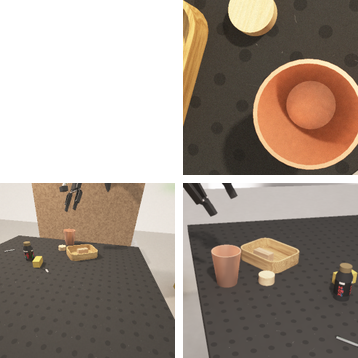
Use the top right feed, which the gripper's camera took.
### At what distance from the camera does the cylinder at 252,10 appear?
28.7 cm

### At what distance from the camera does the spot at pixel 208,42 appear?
31.8 cm

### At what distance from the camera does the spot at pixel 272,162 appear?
30.9 cm

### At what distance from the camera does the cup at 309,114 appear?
29.9 cm

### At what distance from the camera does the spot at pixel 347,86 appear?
21.9 cm

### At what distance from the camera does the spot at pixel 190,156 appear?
32.3 cm

